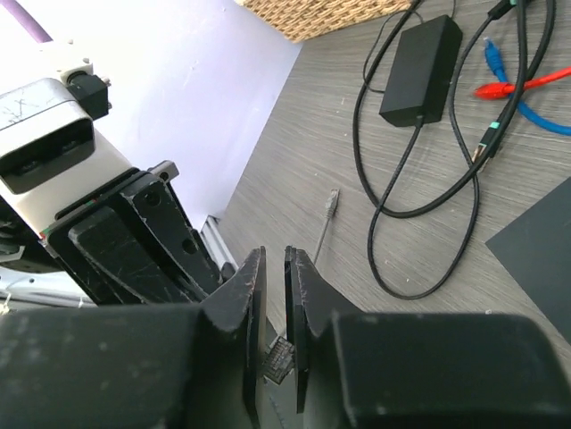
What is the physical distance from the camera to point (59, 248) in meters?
0.165

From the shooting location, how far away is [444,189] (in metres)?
0.335

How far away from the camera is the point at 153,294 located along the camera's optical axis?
0.178 metres

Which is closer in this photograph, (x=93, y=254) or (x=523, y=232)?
(x=93, y=254)

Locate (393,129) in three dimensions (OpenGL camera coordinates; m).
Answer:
(0.128, 0.102, -0.420)

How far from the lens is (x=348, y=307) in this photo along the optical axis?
85 mm

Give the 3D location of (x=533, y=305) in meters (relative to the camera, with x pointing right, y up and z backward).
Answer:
(0.175, -0.065, -0.246)

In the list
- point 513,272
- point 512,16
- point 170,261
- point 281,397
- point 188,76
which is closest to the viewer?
point 170,261

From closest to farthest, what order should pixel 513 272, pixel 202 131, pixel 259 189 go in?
1. pixel 513 272
2. pixel 259 189
3. pixel 202 131

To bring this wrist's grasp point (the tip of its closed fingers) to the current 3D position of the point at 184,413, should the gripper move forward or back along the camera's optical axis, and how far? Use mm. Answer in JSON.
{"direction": "back", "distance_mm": 111}

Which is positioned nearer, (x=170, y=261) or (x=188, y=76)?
(x=170, y=261)

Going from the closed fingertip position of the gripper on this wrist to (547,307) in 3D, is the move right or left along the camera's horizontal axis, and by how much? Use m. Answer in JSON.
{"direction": "right", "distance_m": 0.168}

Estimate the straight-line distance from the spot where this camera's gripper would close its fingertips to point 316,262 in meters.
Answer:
0.317

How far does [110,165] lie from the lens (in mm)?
189

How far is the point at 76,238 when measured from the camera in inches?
6.29

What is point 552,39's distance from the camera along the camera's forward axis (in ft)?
0.964

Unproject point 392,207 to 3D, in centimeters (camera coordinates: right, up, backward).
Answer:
(11.6, 0.7, -38.3)

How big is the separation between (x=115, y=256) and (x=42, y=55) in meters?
0.092

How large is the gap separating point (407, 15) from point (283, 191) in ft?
1.012

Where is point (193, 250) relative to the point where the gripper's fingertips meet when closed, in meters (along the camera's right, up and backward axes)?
(-0.049, -0.002, -0.044)

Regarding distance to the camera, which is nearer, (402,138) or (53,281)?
(402,138)

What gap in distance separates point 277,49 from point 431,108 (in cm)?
50.9

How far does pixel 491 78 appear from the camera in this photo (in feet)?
1.084

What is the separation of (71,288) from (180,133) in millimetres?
404

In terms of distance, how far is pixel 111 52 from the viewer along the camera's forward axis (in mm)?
650

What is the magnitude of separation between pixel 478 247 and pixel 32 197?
312mm

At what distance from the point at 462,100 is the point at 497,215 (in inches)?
5.20
